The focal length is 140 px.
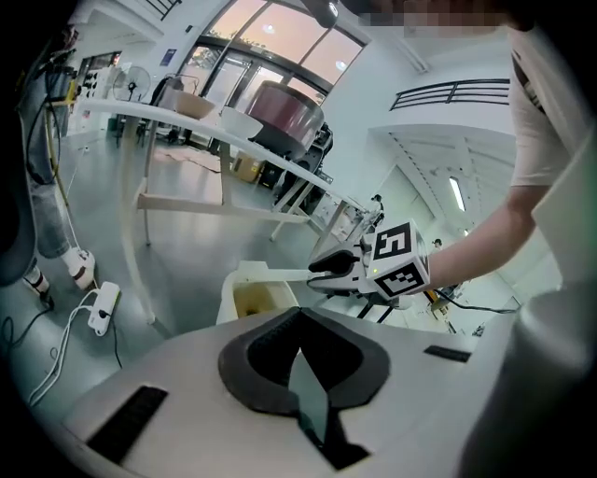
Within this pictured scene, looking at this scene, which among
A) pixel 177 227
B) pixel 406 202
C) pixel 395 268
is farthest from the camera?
pixel 406 202

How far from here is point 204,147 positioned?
2.503 metres

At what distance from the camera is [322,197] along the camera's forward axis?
2832mm

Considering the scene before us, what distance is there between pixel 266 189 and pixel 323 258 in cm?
267.6

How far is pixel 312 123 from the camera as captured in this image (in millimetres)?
396

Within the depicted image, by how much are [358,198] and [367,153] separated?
113.0cm

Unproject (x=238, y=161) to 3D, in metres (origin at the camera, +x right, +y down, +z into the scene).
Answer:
(-1.086, -1.347, 2.206)

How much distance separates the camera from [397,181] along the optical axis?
3.317m

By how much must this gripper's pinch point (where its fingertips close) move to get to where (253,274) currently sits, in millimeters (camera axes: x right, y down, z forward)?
(-152, 61, 309)

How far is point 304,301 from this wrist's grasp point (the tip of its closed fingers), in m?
1.049

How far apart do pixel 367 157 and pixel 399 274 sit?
366.3cm

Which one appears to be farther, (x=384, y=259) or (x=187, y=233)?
(x=187, y=233)

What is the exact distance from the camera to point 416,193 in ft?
11.778

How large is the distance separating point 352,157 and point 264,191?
6.951ft

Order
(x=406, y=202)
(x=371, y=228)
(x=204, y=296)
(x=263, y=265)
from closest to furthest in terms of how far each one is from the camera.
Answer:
1. (x=263, y=265)
2. (x=204, y=296)
3. (x=371, y=228)
4. (x=406, y=202)

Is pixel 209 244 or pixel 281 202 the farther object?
pixel 209 244

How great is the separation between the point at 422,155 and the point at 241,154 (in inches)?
150.85

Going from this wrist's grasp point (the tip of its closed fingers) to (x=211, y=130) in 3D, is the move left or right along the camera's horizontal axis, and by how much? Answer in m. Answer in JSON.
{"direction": "left", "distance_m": 0.149}

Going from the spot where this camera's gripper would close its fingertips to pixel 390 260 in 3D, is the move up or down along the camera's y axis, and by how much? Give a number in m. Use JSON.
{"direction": "up", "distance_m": 0.027}

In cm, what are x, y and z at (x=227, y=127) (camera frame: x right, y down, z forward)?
(-15.4, -23.5, 23.5)

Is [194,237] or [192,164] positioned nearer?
[194,237]

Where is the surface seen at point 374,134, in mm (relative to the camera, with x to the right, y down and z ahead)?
(1711, -2373, 2595)

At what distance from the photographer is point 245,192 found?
2.027 m

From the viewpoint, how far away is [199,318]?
0.527 m

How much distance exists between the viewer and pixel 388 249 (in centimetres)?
16.2

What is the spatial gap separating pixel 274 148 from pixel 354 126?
3.213m

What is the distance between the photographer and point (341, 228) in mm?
2949
